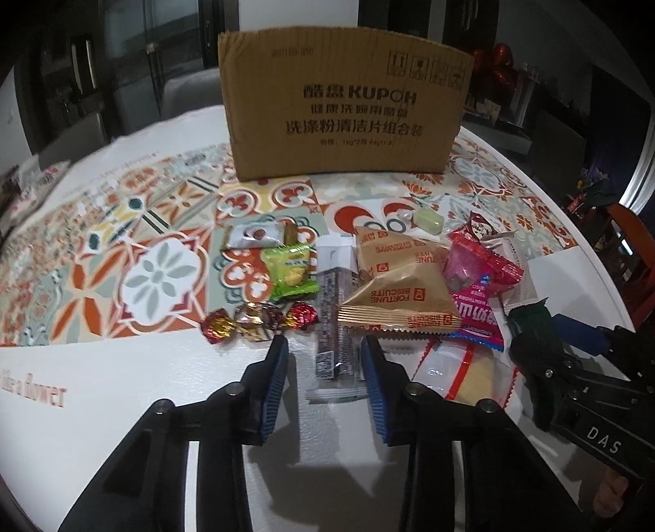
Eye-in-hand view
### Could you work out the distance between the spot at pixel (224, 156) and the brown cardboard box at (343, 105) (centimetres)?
17.1 cm

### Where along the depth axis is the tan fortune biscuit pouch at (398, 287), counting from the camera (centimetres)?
11.7 cm

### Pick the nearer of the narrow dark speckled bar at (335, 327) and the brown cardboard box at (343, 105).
The narrow dark speckled bar

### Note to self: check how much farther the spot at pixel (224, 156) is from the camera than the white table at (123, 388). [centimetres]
16.5 cm

